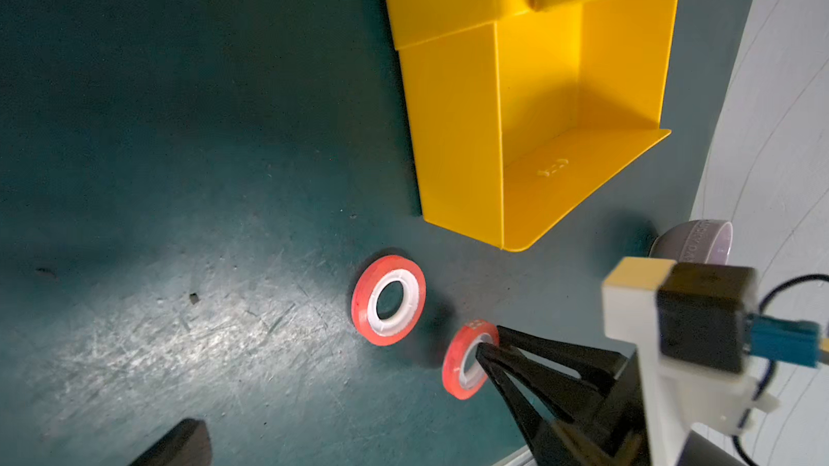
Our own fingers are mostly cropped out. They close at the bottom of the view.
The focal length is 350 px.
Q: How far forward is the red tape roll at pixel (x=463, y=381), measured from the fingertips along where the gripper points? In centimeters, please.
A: Still 10.9 centimeters.
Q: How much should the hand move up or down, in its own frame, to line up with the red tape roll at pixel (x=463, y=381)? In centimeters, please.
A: It's 9.5 centimeters down in the gripper's frame.
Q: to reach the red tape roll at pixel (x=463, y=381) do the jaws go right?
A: Yes.
